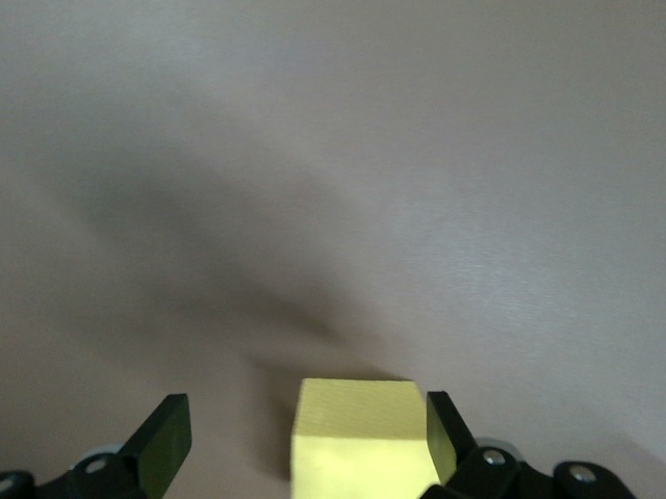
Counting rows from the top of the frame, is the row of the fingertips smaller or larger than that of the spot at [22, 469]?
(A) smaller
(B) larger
A
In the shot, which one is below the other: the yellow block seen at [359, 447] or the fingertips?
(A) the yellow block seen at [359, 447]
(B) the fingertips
A
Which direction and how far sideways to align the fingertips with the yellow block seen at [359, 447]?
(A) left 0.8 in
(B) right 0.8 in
B
